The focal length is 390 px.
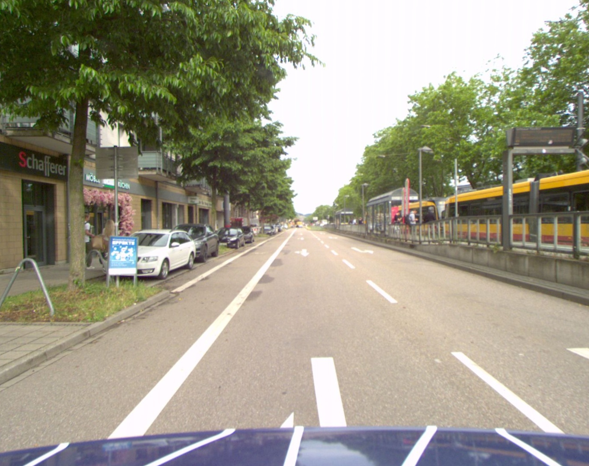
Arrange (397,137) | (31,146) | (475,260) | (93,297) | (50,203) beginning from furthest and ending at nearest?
(397,137)
(50,203)
(31,146)
(475,260)
(93,297)

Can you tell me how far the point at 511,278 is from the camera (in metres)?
9.72

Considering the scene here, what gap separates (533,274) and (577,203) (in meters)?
13.2

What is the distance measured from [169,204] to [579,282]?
82.9ft

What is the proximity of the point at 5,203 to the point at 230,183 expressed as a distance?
12.1 meters

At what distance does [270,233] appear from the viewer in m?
55.1

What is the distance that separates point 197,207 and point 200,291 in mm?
24311

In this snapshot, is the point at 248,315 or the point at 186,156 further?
the point at 186,156

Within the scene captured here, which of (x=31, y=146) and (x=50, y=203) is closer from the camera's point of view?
(x=31, y=146)

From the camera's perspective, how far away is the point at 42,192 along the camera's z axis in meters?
14.4

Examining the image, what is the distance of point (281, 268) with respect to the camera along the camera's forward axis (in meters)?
15.1

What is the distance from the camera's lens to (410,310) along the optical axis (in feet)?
23.8

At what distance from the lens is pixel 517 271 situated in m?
9.44

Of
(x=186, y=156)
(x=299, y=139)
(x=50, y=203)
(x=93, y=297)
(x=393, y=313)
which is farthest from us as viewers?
(x=299, y=139)

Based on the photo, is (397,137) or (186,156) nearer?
(186,156)

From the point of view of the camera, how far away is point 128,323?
23.4ft

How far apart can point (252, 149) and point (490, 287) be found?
17.9 m

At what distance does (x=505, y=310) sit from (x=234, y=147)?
1643cm

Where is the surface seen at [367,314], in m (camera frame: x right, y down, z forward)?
(1.35, 1.49, 7.19)

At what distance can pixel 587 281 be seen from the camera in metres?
7.09

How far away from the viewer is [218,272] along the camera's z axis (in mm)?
14304

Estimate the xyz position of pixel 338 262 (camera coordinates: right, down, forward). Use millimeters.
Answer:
(1785, 1225, 16068)

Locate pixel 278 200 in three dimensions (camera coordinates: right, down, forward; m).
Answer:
(-2.07, -4.05, 49.34)
